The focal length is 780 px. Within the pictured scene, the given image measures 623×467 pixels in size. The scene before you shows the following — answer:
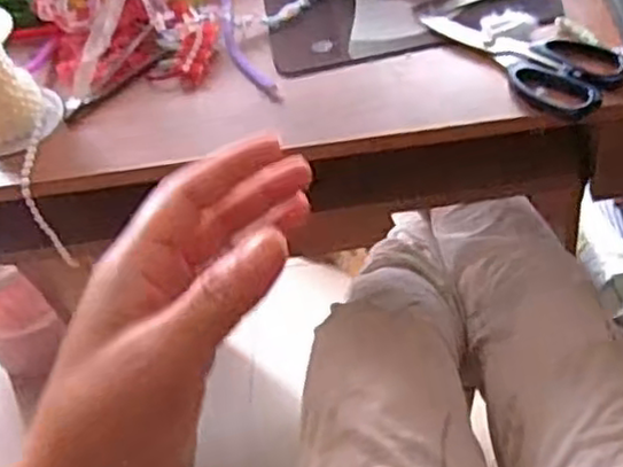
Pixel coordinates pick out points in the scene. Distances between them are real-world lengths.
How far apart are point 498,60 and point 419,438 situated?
0.294 meters

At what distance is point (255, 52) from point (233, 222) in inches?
14.22

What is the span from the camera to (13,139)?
628 mm

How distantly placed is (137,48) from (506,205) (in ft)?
1.152

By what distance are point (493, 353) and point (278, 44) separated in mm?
315

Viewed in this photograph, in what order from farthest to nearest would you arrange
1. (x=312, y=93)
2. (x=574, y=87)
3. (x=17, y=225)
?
(x=17, y=225)
(x=312, y=93)
(x=574, y=87)

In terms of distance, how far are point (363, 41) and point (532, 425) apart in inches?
13.11

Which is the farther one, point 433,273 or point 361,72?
point 433,273

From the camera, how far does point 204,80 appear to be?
654 mm

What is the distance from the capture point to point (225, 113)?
0.636 metres

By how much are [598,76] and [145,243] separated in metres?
0.388

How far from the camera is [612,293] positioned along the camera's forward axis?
2.949 ft

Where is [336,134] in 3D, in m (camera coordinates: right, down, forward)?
(0.021, -0.077, 0.615)

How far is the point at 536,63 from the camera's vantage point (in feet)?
1.923

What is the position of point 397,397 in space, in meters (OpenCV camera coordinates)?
(0.063, 0.118, 0.562)

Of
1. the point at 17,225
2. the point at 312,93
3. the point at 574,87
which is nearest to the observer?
the point at 574,87

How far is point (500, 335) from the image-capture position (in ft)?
2.013

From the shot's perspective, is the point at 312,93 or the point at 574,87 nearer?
the point at 574,87

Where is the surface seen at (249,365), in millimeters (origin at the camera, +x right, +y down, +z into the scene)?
(-99, 219, 1334)

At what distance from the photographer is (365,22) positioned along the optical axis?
660 millimetres

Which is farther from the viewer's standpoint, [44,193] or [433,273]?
[433,273]

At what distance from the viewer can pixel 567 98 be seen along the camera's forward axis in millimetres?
558

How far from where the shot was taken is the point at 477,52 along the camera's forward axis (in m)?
0.611
